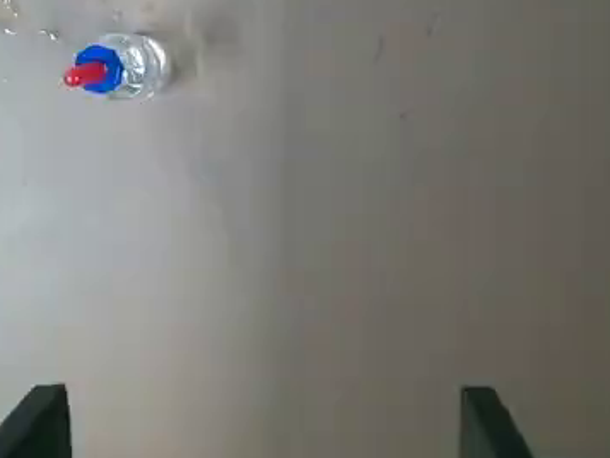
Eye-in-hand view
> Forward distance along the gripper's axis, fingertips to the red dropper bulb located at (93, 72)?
approximately 33.2 centimetres
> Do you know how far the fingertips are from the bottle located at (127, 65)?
approximately 39.6 centimetres
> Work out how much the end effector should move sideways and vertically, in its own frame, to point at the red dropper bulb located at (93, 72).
left: 14.6 centimetres, up: 8.1 centimetres
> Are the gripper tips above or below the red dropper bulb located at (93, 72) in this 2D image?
below
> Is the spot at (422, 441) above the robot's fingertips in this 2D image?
no
